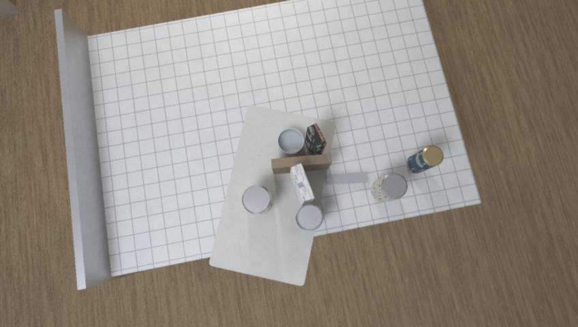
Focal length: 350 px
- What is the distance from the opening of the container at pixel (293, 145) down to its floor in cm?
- About 3 cm.
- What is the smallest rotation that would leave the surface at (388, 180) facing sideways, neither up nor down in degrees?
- About 89°.
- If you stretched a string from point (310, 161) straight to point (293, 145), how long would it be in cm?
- About 13 cm.
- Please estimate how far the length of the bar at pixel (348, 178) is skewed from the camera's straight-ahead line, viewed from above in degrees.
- About 87°.
